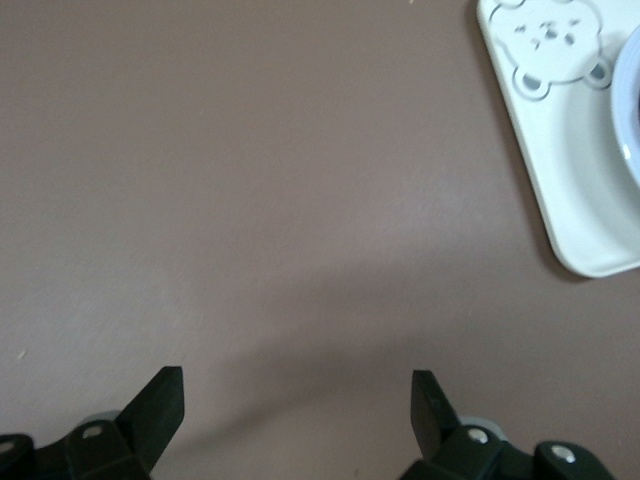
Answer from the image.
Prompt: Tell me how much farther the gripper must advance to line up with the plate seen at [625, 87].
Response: 15.7 centimeters in the pointing direction.

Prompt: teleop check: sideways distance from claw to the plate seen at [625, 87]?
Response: Looks like 25.0 centimeters right.

